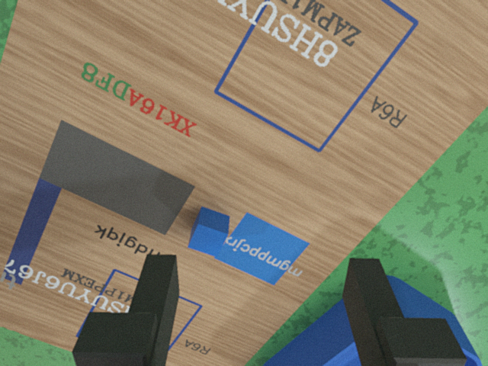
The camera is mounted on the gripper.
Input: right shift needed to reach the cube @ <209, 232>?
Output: no
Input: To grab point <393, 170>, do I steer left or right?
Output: right
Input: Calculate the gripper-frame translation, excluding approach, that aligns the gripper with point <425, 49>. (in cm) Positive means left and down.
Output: (-9.8, -7.3)
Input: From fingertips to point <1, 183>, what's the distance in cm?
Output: 21.4
